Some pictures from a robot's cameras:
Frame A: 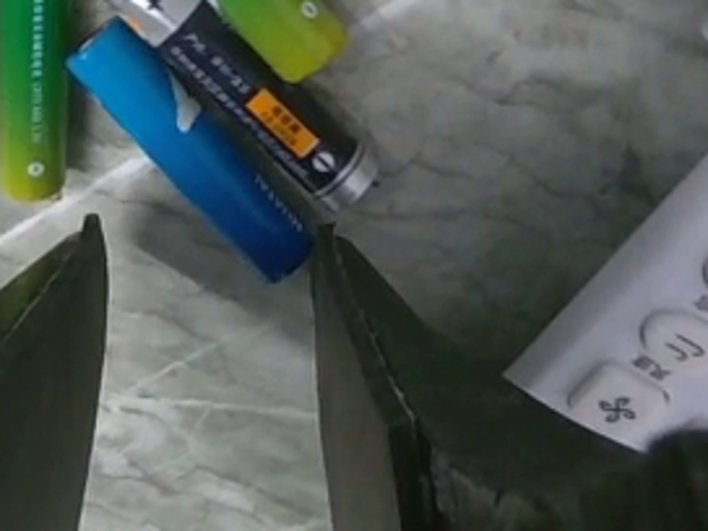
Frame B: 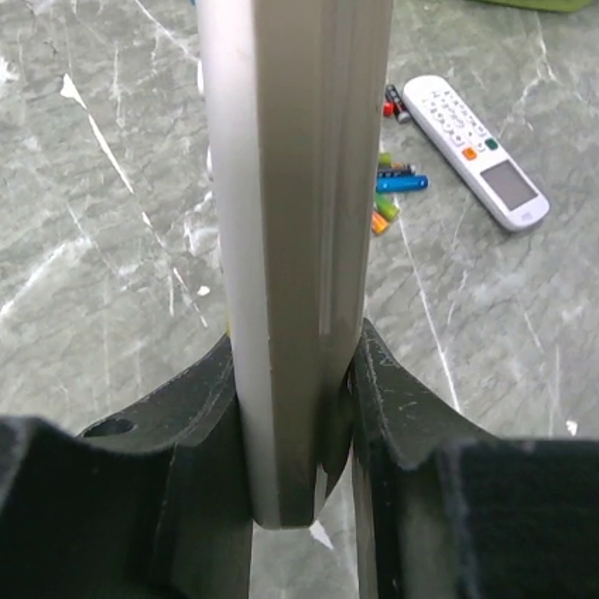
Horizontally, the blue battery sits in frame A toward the left.
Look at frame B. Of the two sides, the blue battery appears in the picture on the right.
